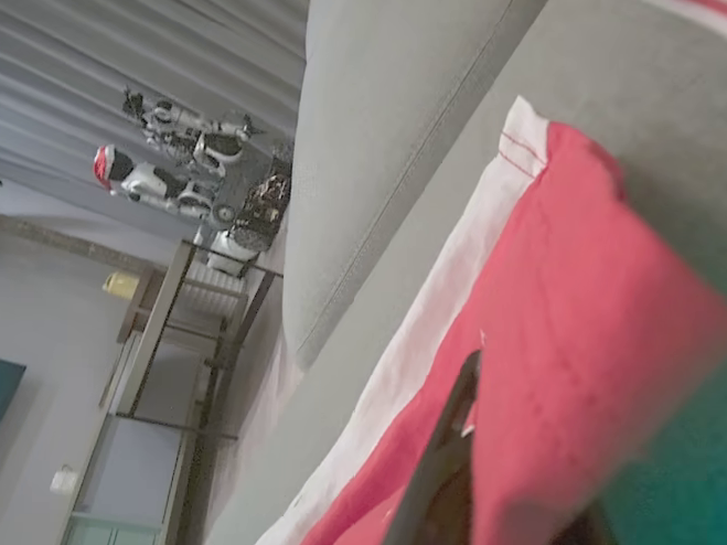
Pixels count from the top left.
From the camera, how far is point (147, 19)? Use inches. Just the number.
140.9
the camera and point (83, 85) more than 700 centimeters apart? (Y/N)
N
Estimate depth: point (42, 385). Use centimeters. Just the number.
294.8
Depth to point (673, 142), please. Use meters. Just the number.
0.146
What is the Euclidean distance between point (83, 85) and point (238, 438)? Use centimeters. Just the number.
252.8
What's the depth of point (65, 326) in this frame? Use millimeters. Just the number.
3263
